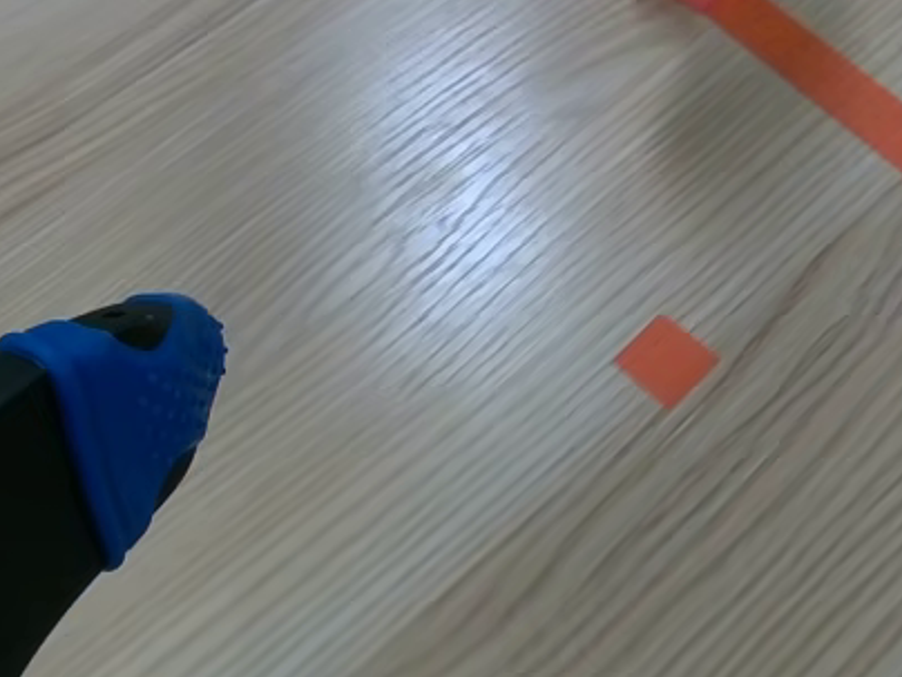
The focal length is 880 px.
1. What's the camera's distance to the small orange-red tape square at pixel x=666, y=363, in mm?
229
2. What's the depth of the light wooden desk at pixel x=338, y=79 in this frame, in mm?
267
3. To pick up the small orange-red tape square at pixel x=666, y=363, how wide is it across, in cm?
2
